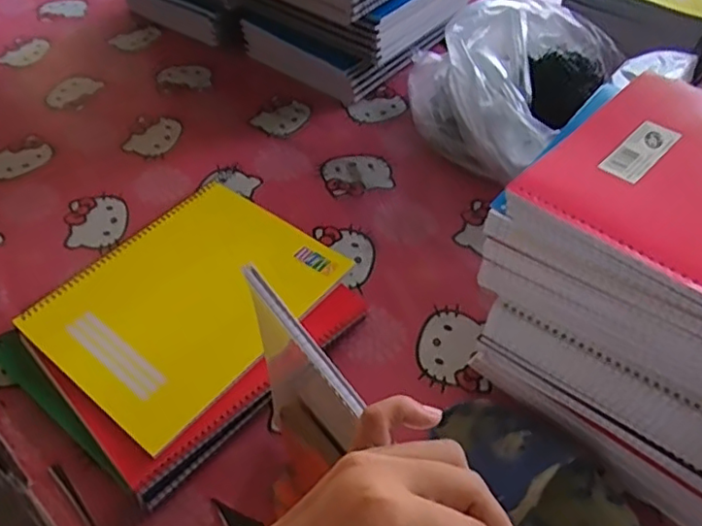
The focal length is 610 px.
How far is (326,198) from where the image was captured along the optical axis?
27.21 inches

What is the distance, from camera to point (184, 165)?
733 millimetres

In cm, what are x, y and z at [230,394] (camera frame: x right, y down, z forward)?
(-10.0, 10.9, 49.7)

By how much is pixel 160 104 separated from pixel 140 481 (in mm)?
532

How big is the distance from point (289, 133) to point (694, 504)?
1.882 ft

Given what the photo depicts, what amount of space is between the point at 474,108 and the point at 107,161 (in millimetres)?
439

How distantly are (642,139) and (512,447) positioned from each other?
0.24m

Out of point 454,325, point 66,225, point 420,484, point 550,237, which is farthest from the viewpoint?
point 66,225

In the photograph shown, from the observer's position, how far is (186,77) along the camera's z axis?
86.5 cm

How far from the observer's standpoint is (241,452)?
506 millimetres

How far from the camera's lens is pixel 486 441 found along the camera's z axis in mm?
459

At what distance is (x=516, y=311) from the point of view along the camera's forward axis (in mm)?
449

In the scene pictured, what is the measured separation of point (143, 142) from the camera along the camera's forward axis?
75.5 cm

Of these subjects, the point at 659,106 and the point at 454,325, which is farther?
the point at 454,325

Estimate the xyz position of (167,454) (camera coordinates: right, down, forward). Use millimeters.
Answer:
(-142, 148, 463)

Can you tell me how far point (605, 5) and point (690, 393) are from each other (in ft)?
2.01

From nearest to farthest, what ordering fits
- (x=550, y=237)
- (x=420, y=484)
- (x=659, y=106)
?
(x=420, y=484)
(x=550, y=237)
(x=659, y=106)

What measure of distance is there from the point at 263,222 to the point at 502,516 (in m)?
0.43

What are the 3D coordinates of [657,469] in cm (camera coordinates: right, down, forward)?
(21.7, 14.7, 44.2)

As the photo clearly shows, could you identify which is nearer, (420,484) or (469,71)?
(420,484)

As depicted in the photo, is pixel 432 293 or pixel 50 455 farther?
pixel 432 293

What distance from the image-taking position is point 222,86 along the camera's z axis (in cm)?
84.7

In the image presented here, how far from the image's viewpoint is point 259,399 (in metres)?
0.50
